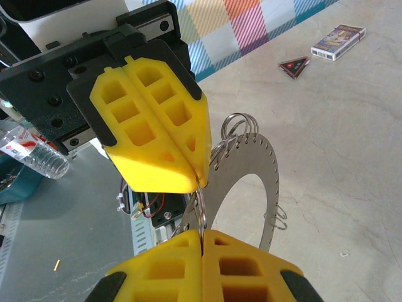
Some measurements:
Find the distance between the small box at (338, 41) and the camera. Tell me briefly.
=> The depth of the small box at (338, 41) is 0.506 meters.
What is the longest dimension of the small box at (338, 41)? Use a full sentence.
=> Based on the photo, the length of the small box at (338, 41) is estimated at 0.093 meters.
